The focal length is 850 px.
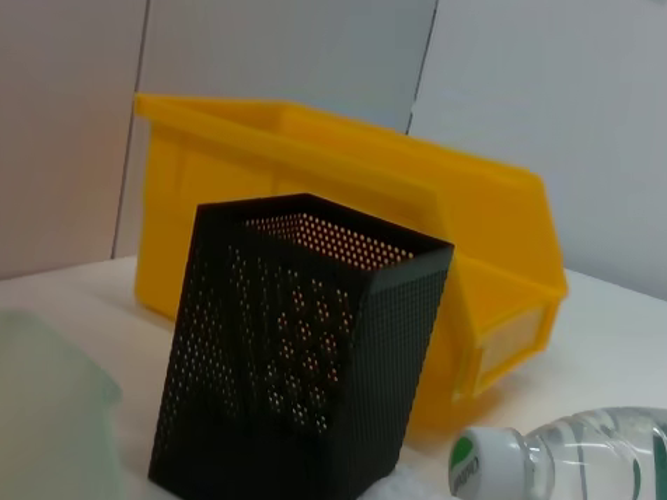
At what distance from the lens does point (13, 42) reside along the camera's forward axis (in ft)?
1.464

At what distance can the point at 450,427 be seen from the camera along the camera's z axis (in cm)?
43.0

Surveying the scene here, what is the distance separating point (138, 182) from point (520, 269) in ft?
0.827

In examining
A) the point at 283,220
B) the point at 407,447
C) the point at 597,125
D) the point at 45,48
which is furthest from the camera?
the point at 597,125

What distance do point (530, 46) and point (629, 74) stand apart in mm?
98

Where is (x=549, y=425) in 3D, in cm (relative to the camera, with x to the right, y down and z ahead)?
(8.3, 6.7, 32.8)

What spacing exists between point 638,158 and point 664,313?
0.153m

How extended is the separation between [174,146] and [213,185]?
0.032 metres

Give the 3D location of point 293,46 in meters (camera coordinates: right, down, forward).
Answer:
(-0.031, -0.159, 0.665)

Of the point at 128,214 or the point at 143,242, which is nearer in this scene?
the point at 143,242

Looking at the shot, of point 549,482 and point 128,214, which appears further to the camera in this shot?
point 128,214

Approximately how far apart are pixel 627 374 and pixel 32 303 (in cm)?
37.2

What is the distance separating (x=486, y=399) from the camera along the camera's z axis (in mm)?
477

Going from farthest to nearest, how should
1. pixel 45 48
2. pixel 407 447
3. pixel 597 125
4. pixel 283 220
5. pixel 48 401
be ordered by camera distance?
1. pixel 597 125
2. pixel 45 48
3. pixel 407 447
4. pixel 283 220
5. pixel 48 401

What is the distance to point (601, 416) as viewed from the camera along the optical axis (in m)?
0.331

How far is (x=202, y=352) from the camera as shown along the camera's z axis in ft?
1.005

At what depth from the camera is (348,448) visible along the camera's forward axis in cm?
30.0

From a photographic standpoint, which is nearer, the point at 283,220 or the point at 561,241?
the point at 283,220

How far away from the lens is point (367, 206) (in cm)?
38.7

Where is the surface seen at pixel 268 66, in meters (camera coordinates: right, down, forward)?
(-0.049, -0.139, 0.645)

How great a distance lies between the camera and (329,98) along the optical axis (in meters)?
0.741

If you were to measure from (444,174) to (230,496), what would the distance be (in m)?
0.255

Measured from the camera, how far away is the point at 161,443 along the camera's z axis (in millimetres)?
328
